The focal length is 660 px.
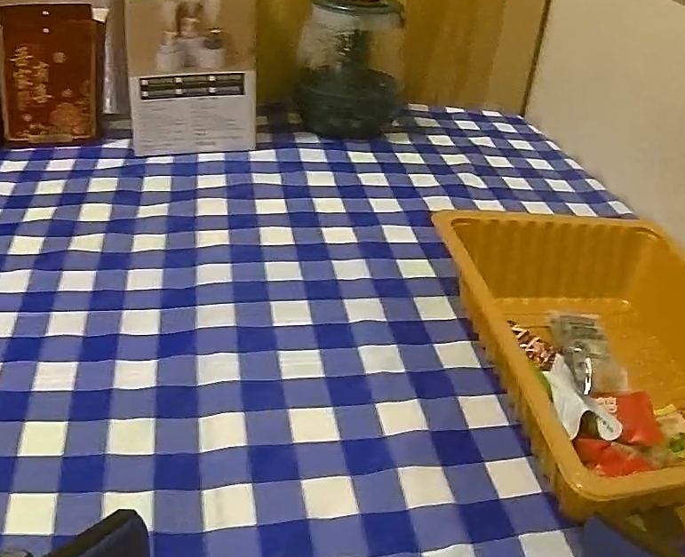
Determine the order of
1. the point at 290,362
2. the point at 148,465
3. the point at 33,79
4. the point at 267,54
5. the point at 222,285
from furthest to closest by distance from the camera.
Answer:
the point at 267,54 → the point at 33,79 → the point at 222,285 → the point at 290,362 → the point at 148,465

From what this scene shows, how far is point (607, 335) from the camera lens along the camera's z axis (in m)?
0.45

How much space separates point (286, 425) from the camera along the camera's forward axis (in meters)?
0.39

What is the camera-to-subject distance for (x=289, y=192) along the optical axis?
0.64 metres

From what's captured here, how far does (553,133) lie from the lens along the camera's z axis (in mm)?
843

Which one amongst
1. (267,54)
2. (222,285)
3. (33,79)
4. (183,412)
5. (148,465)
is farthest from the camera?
(267,54)

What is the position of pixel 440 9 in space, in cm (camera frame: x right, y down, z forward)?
(12.2, -35.0, 80.3)

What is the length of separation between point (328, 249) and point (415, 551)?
294 millimetres

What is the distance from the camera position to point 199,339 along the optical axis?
445 mm

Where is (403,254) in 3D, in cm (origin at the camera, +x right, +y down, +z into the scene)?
(5.1, -2.1, 56.0)

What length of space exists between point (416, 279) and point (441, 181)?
0.636 feet

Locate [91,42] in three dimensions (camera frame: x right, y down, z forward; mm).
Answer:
(-261, -253, 633)

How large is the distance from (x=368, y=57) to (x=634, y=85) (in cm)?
30.0

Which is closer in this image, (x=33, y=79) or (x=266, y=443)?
(x=266, y=443)

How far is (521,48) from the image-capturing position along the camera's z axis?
2.806ft

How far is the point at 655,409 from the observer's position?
0.41m

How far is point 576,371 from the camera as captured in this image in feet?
1.36

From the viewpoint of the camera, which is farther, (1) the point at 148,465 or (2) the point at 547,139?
(2) the point at 547,139

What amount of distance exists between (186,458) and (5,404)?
126 mm

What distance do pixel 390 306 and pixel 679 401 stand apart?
22.7 centimetres

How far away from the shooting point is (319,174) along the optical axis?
675 mm

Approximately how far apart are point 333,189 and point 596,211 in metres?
0.28

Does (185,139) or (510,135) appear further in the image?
(510,135)
